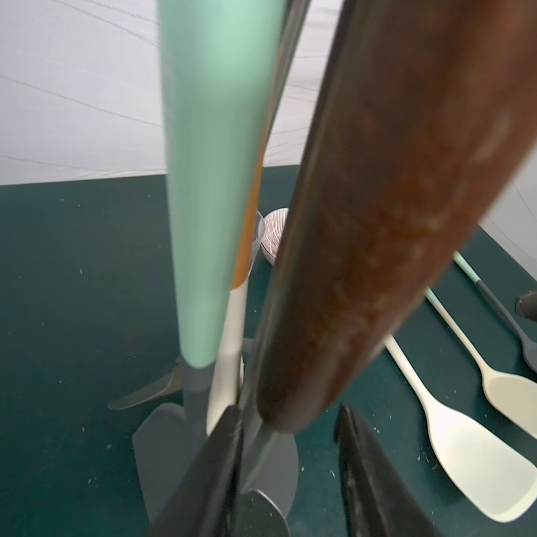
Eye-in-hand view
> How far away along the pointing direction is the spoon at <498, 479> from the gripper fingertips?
Roughly 12.9cm.
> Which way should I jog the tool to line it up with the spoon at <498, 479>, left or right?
Right.
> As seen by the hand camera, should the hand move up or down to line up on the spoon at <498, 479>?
Down.
